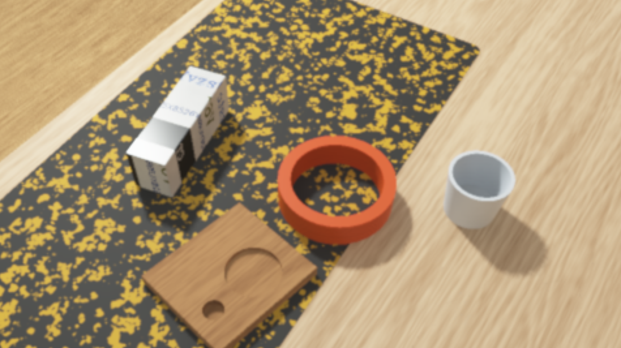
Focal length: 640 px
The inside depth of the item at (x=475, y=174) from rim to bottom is 0.035 meters.
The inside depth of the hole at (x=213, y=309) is 0.007 meters.
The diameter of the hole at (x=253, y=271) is 0.044 meters.
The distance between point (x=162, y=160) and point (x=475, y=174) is 0.255 meters.
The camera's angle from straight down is 40 degrees.
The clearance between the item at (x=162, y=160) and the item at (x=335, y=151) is 0.079 meters.
